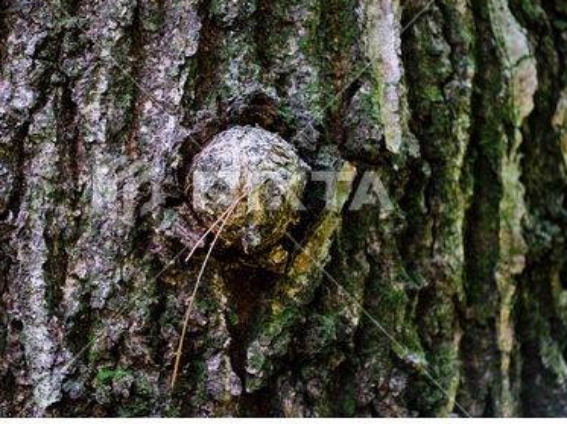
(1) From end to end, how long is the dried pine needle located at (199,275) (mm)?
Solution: 90
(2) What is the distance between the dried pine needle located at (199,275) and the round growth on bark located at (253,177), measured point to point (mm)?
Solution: 53
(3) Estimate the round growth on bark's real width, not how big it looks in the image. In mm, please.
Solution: 52
